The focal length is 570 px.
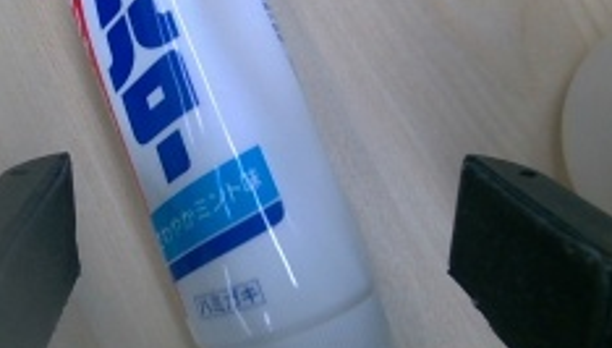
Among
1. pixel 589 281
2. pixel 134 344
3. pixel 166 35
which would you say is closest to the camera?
pixel 589 281

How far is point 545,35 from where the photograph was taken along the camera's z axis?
0.536ft

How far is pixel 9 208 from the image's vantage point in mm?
72

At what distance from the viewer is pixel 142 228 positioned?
0.140m

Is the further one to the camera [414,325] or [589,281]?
[414,325]

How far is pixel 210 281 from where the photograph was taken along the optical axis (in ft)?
0.342

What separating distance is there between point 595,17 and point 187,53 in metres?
0.120

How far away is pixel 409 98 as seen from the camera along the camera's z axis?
6.13 inches

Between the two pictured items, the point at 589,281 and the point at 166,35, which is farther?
the point at 166,35

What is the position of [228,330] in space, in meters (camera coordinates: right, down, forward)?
(-0.014, 0.029, 0.104)

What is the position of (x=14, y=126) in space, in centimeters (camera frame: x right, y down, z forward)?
(-7.3, -1.2, 13.3)

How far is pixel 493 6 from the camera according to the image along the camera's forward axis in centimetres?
16.2

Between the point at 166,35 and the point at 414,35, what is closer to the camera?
the point at 166,35

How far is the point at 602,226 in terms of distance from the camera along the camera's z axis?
79 millimetres

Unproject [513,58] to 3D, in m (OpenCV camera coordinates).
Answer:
(0.054, -0.031, 0.161)

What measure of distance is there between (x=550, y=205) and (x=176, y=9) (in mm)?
69

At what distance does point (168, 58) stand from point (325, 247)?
0.045 metres

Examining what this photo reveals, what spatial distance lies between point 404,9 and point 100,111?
0.085m

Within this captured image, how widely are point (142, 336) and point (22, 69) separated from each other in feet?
0.243

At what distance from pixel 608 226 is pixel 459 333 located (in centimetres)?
7.9

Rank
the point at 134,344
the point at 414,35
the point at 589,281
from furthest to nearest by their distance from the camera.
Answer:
the point at 414,35
the point at 134,344
the point at 589,281

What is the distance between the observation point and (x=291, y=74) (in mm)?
116

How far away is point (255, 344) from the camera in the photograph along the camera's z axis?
0.339 feet
